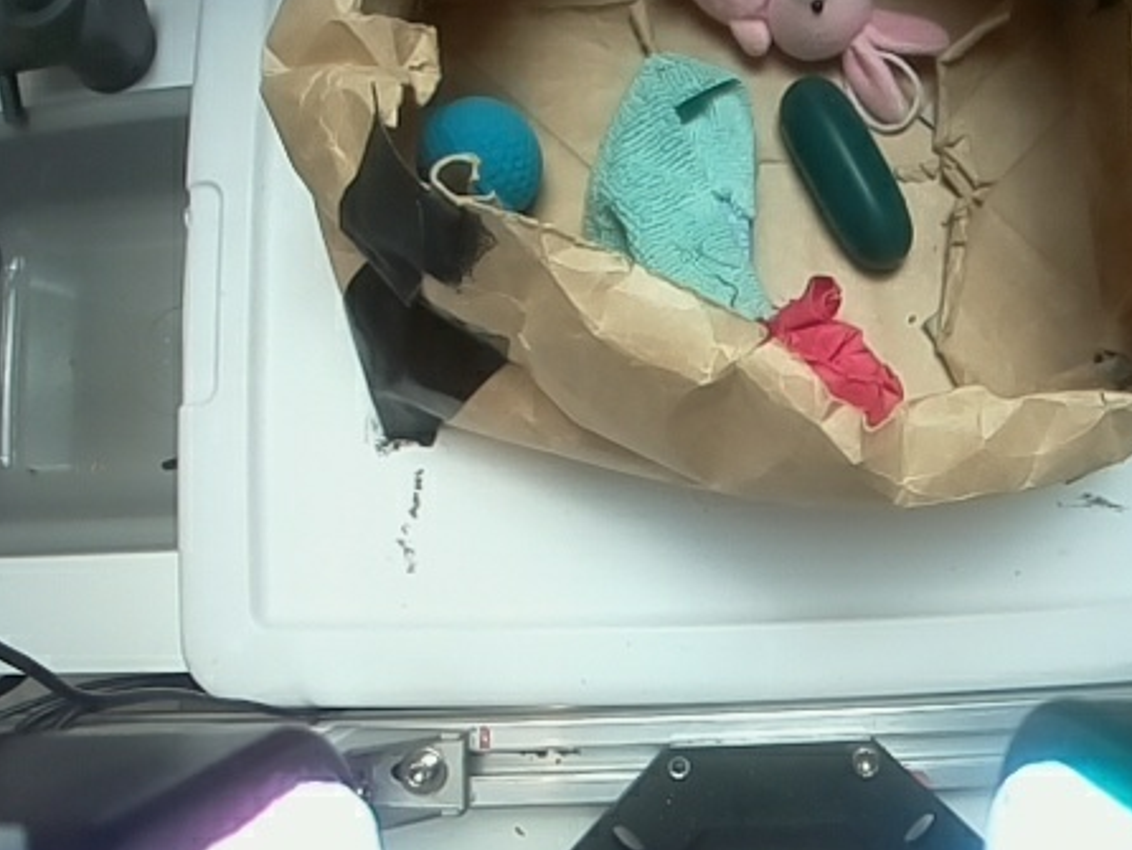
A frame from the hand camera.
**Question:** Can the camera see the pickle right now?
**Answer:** yes

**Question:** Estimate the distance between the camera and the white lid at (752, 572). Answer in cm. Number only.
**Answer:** 28.9

